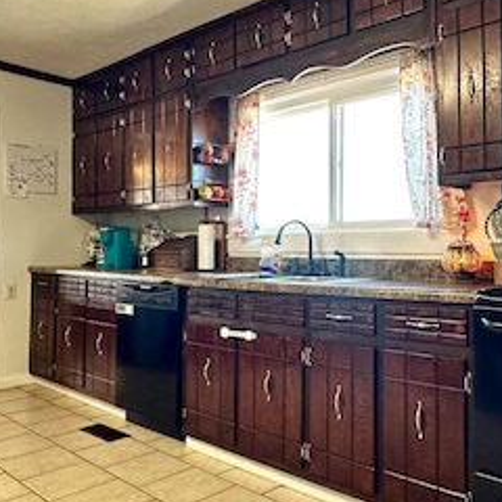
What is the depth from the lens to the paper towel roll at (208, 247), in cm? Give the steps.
Edge pixels: (211, 222), (205, 272)
Physical size across the view ≈ 34.9 cm
Size in the image = sqrt((211 - 205)^2 + (272 - 222)^2) = 50 px
Focal length ≈ 550 px
Depth = focal length * physical size / size in the image = 550 * 34.9 / 50 = 383.9 cm
